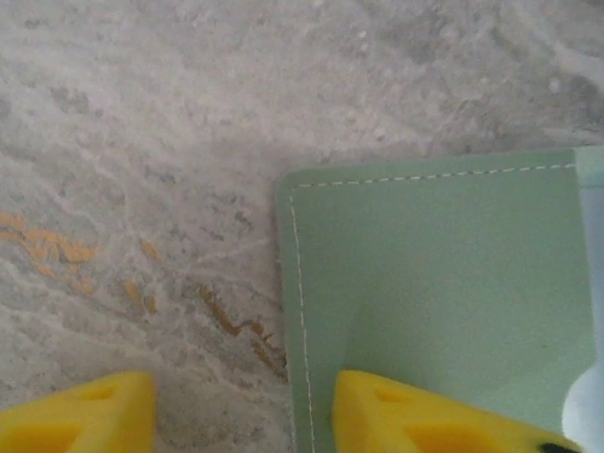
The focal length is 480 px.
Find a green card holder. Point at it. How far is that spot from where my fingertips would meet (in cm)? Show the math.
Where the fingertips would meet: pixel (243, 397), depth ≈ 9.3 cm
Green card holder: pixel (437, 273), depth ≈ 9.5 cm
Forward = object depth − fingertip depth = 9.5 − 9.3 = 0.2 cm
Right of the fingertips ≈ 3.9 cm
Down from the fingertips ≈ -2.4 cm
Straight-line distance = √(forward² + right² + down²) = √(0.2² + 3.9² + (-2.4)²) = 4.6 cm
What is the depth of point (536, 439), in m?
0.064
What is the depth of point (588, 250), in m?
0.097
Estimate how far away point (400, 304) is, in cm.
9.4
